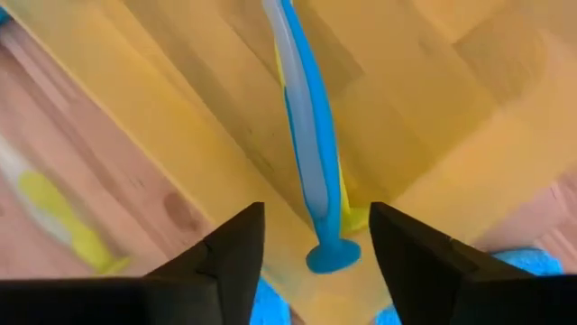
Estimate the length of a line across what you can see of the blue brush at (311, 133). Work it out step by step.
Real size: about 1.9 cm
Endpoints: (292, 137), (334, 129)
Size in pixels = sqrt((334 - 292)^2 + (137 - 129)^2) = 43 px
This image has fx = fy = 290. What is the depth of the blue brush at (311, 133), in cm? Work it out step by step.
Distance from the camera = focal length * real size / size in pixels = 290 * 1.9 / 43 = 12.8 cm
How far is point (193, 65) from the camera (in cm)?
18.4
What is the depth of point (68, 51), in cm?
13.7
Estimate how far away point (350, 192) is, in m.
0.178
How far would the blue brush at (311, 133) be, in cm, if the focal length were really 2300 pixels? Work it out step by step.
Distance from the camera = focal length * real size / size in pixels = 2300 * 1.9 / 43 = 101.6 cm
